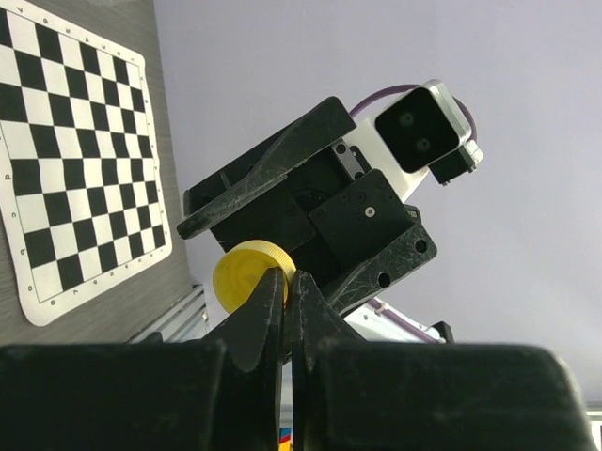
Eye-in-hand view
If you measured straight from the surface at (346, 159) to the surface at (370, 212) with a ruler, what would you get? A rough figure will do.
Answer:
Between the surface at (346, 159) and the surface at (370, 212), the distance is 3 centimeters.
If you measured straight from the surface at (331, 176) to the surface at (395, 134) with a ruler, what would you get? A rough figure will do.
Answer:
Between the surface at (331, 176) and the surface at (395, 134), the distance is 5 centimeters.
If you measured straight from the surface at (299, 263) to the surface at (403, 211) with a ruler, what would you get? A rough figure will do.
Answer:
Between the surface at (299, 263) and the surface at (403, 211), the distance is 7 centimeters.
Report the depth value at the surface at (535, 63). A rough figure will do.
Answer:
By my estimate, the surface at (535, 63) is 71 centimeters from the camera.
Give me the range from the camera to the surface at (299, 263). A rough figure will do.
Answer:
The surface at (299, 263) lies at roughly 24 centimeters from the camera.
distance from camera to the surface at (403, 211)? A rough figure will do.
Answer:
Seen from the camera, the surface at (403, 211) lies at a depth of 24 centimeters.
